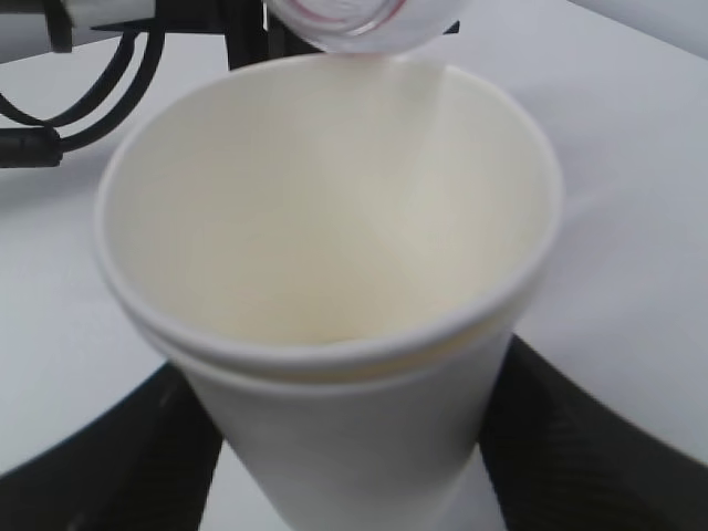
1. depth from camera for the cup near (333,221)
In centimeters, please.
13.6
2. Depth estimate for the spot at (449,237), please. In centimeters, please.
12.4
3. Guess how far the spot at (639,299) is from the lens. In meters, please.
0.245
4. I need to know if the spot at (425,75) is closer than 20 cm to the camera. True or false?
True
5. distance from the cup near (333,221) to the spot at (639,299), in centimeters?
17.4
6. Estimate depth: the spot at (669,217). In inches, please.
11.1
